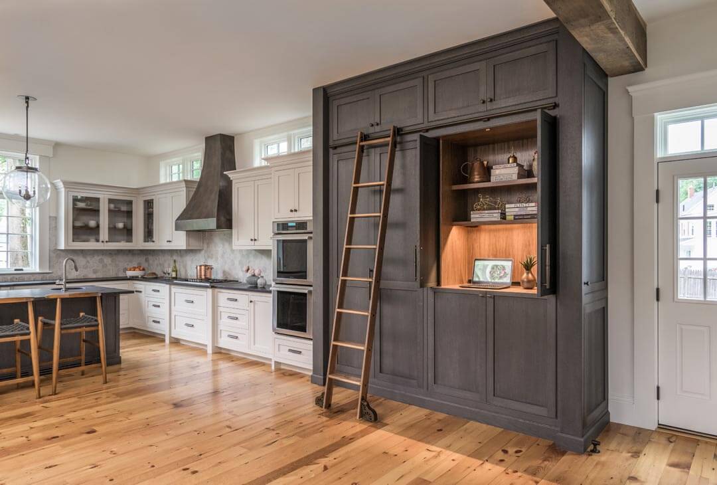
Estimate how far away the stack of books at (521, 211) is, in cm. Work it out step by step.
Edge pixels: (504, 212), (537, 210)
Real size ≈ 24.3 cm
Size in pixels = √((537 - 504)² + (212 - 210)²) = 33 px
Focal length ≈ 480 px
Distance = focal length × real size / size in pixels = 480 × 24.3 / 33 = 353.5 cm
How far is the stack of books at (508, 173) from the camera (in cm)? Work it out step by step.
Edge pixels: (490, 173), (526, 170)
Real size ≈ 27.4 cm
Size in pixels = √((526 - 490)² + (173 - 170)²) = 36 px
Distance = focal length × real size / size in pixels = 480 × 27.4 / 36 = 365.3 cm
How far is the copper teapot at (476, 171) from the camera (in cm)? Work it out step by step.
Edge pixels: (459, 170), (489, 170)
Real size ≈ 24.0 cm
Size in pixels = 489 - 459 = 30 px
Distance = focal length × real size / size in pixels = 480 × 24.0 / 30 = 384.0 cm
